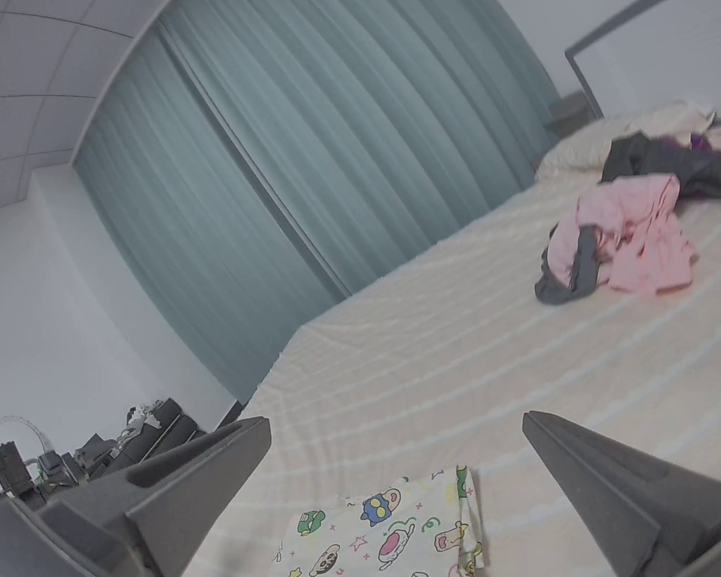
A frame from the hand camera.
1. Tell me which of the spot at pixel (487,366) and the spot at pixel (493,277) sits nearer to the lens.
The spot at pixel (487,366).
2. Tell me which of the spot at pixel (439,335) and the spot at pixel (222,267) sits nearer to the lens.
The spot at pixel (439,335).
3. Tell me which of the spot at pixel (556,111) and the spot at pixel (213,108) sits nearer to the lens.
The spot at pixel (556,111).
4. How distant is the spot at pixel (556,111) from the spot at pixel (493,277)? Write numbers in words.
Fifty-one inches.
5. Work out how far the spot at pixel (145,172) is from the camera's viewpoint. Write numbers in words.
Sixty-nine inches.
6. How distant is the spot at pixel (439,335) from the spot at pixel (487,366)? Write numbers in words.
Eight inches.
